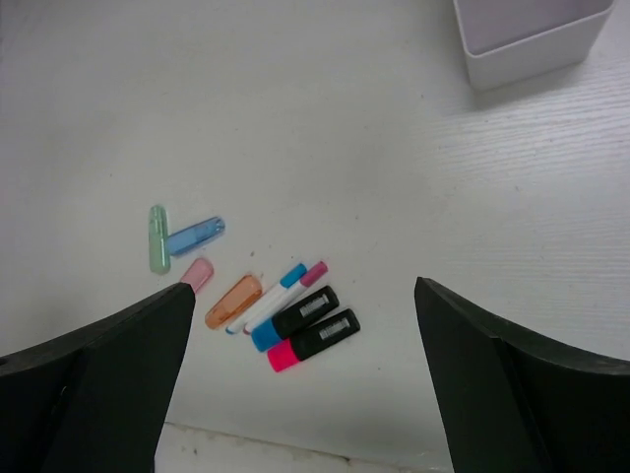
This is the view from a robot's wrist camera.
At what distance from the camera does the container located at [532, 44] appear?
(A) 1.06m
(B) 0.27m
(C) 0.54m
B
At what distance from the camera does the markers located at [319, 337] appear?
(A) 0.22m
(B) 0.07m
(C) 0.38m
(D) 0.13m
C
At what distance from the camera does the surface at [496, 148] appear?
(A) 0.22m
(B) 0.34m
B
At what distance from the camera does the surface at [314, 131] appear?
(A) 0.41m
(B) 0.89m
A
